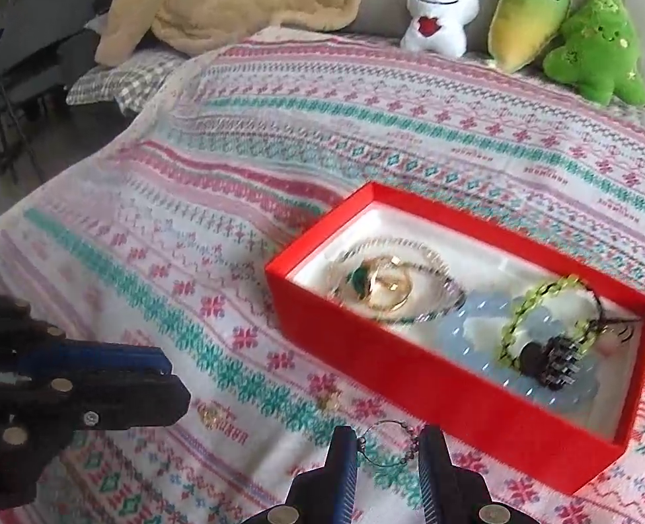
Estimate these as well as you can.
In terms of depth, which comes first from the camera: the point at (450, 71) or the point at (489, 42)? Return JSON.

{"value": "point at (450, 71)"}

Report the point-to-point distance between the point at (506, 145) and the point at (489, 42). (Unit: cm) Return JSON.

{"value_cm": 31.0}

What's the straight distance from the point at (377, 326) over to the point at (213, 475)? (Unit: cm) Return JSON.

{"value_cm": 10.8}

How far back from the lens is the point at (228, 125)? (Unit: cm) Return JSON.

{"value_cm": 43.6}

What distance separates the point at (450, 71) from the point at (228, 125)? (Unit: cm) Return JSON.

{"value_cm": 26.4}

